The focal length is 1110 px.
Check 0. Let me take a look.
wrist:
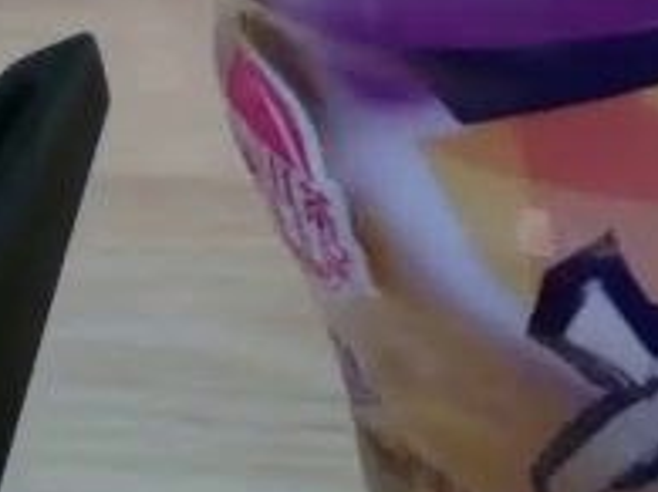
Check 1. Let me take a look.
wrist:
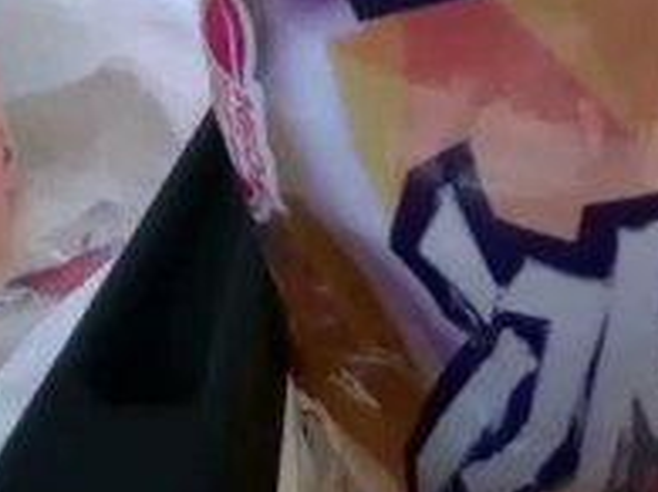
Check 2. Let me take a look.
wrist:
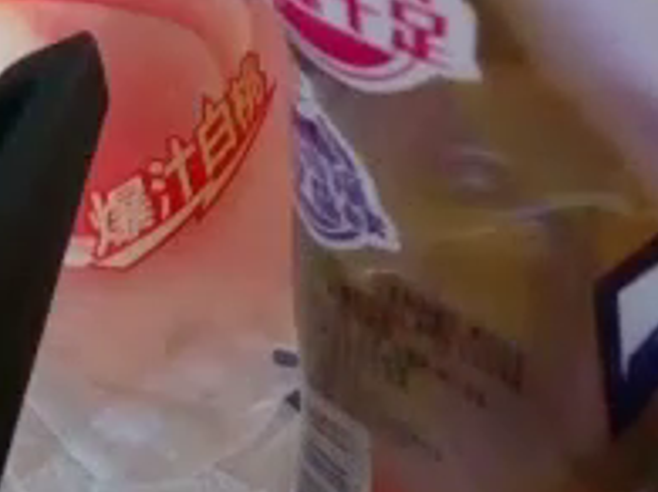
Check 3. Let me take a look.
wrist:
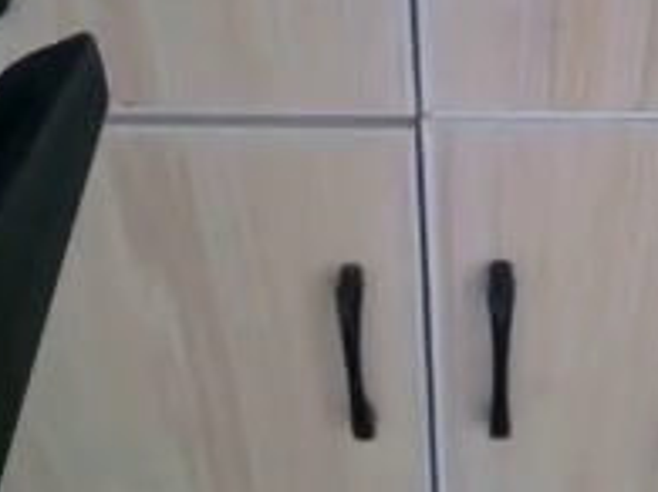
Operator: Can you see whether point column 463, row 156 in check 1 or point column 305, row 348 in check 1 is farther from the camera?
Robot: point column 305, row 348 in check 1
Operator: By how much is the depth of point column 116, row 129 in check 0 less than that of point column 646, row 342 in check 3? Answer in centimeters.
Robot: 25.8 cm
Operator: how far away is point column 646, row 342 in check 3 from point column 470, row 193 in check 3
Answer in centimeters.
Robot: 13.5 cm
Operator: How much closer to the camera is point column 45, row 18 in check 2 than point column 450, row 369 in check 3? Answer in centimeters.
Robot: 46.6 cm
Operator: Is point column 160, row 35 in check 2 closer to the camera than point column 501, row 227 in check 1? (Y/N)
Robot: N
